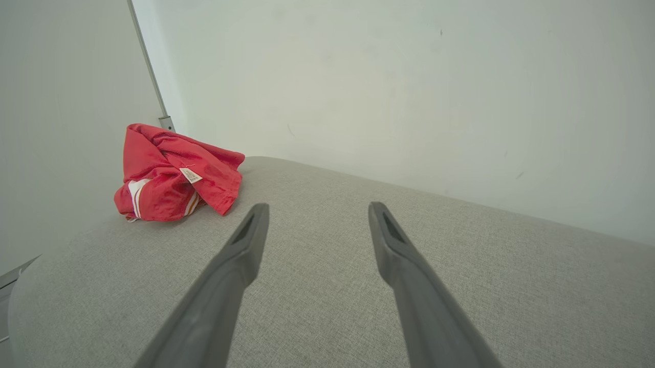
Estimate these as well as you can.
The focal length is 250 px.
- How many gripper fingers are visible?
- There are two gripper fingers visible.
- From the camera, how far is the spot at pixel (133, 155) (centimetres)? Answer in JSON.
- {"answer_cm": 38.0}
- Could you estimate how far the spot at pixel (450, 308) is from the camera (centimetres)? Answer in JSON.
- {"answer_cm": 6.1}
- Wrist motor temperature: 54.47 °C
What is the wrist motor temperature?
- The wrist motor temperature is 54.47 °C.
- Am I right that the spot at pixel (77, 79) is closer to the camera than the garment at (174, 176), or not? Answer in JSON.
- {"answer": false}
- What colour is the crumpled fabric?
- The crumpled fabric is red.
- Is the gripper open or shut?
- It is open.
